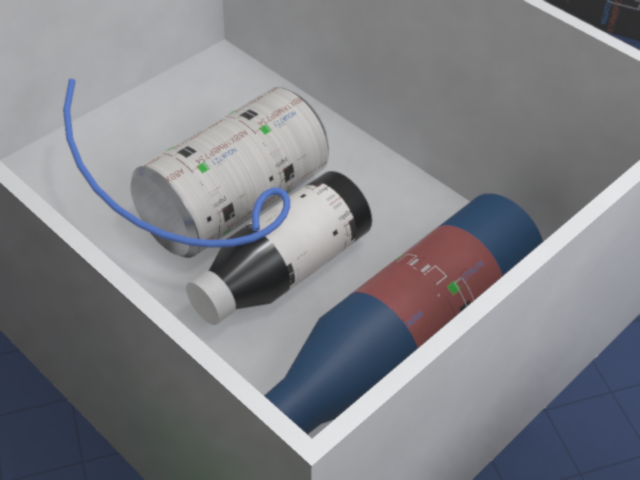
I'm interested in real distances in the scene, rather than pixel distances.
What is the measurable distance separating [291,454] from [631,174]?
21.4 centimetres

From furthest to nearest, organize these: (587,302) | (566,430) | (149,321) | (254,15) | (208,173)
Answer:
(254,15)
(208,173)
(566,430)
(587,302)
(149,321)

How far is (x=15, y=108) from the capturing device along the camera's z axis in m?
0.684

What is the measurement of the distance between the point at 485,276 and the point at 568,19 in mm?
151

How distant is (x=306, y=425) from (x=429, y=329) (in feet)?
0.286

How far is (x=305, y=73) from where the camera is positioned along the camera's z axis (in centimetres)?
74.6

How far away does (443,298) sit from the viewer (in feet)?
1.815

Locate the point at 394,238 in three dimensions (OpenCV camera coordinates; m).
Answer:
(0.050, -0.001, 0.658)

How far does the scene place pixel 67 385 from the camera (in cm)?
55.2

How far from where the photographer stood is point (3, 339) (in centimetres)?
59.7

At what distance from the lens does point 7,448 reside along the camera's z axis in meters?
0.547

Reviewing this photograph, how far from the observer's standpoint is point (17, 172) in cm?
69.1

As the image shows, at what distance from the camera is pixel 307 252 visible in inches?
23.59

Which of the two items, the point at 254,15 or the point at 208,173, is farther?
the point at 254,15

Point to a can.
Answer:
[230, 169]

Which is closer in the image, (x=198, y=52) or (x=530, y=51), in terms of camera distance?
(x=530, y=51)

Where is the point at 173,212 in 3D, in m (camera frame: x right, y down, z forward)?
(-0.089, -0.017, 0.602)
